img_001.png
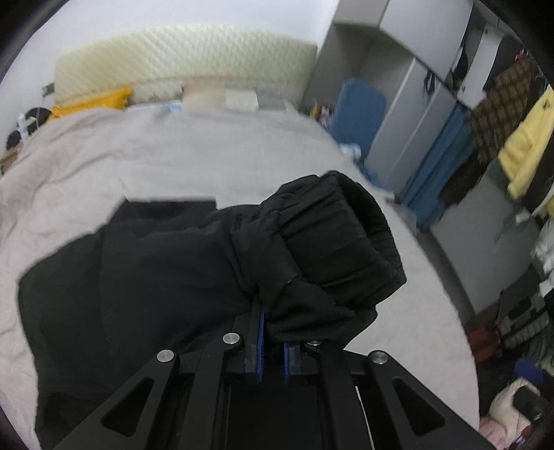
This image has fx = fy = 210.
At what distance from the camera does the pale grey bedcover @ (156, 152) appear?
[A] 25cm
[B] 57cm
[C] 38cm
[B] 57cm
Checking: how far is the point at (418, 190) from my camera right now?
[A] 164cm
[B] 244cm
[A] 164cm
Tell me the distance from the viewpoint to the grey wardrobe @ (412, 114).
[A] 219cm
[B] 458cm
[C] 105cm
[C] 105cm
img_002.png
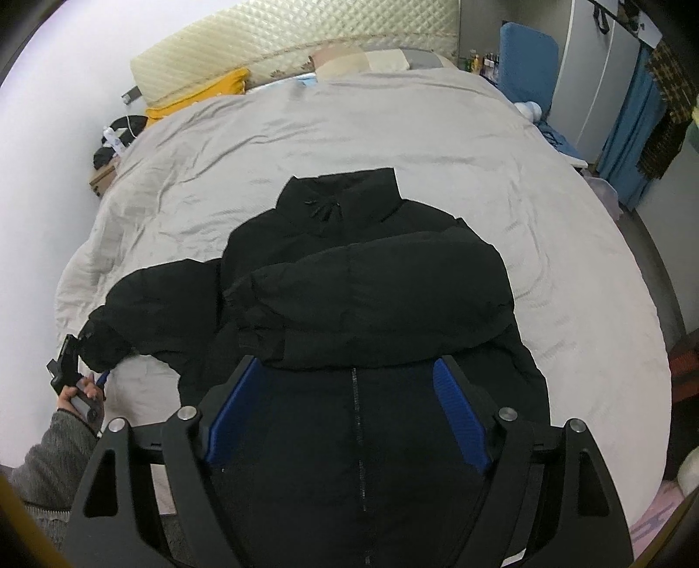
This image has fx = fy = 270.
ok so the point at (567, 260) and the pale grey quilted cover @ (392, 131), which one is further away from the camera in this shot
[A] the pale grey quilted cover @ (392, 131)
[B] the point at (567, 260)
[A] the pale grey quilted cover @ (392, 131)
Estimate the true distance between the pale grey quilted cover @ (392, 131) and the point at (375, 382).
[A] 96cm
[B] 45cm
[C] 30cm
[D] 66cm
[D] 66cm
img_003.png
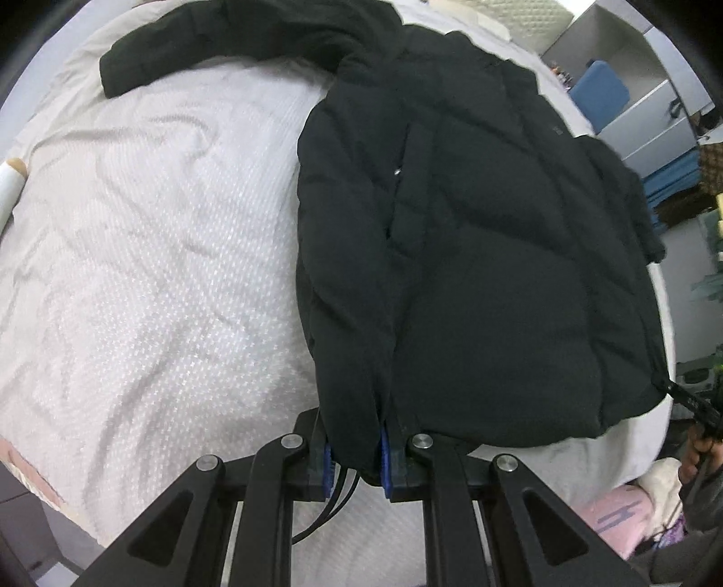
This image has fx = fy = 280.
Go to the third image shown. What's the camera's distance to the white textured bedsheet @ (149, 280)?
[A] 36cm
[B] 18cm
[B] 18cm
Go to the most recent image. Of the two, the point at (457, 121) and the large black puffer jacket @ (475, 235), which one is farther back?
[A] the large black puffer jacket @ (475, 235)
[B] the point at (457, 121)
[B] the point at (457, 121)
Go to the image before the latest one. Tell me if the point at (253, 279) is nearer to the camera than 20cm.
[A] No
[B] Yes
[A] No
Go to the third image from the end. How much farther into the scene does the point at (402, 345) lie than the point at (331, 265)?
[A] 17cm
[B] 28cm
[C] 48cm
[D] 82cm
[B] 28cm
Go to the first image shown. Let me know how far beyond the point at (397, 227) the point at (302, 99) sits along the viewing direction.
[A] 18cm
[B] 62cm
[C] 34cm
[B] 62cm
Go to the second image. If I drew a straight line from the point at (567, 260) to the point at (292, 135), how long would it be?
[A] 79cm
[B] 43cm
[A] 79cm
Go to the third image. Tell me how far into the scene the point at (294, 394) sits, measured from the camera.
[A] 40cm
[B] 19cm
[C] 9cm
[B] 19cm
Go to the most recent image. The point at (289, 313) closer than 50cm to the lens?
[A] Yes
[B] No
[A] Yes
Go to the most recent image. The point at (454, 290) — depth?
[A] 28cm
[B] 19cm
[B] 19cm
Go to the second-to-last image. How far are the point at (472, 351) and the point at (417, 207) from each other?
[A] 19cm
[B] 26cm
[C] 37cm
[B] 26cm
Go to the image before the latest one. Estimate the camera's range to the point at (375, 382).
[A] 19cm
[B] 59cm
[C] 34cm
[C] 34cm
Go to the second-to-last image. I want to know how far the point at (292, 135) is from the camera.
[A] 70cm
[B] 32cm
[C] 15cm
[A] 70cm
